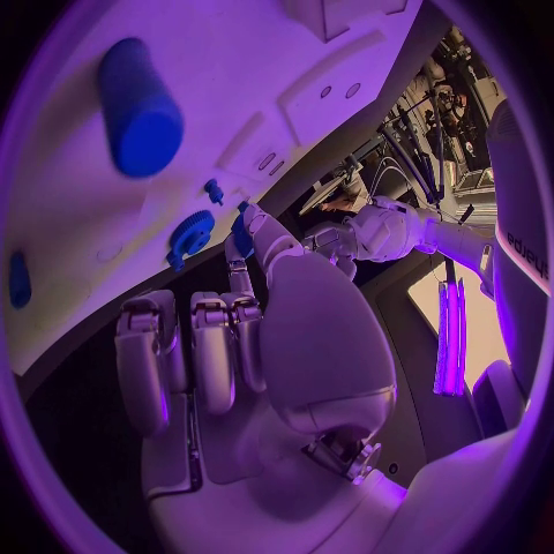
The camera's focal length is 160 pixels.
Question: Of the two, the surface at (179, 211) and the surface at (230, 180), which one is farther back?
Answer: the surface at (230, 180)

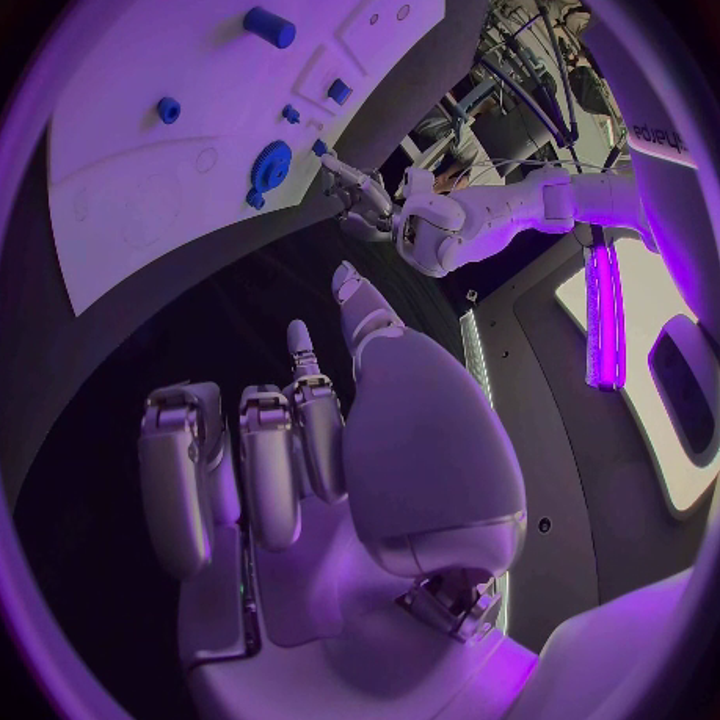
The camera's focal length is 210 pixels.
Question: Of the two, the surface at (541, 418) and the surface at (281, 146), which one is farther back?
Answer: the surface at (541, 418)

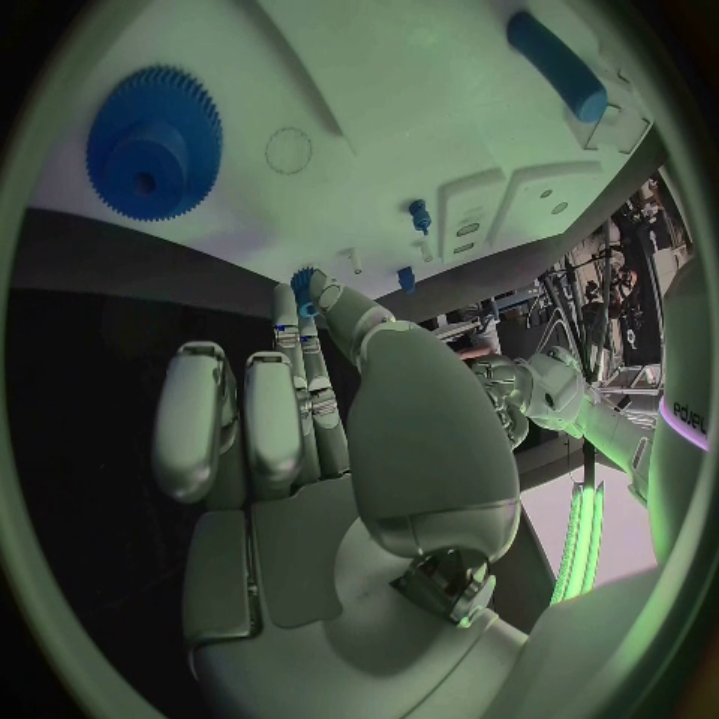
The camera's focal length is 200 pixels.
Question: Of the two, the surface at (265, 201) and the surface at (337, 271), which one is farther back?
Answer: the surface at (337, 271)

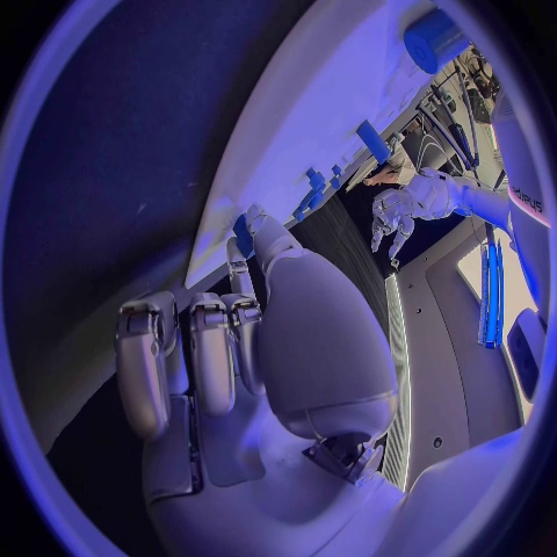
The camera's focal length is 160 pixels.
Question: Of the two, the surface at (201, 205) and the surface at (204, 267), which one is farther back?
Answer: the surface at (204, 267)

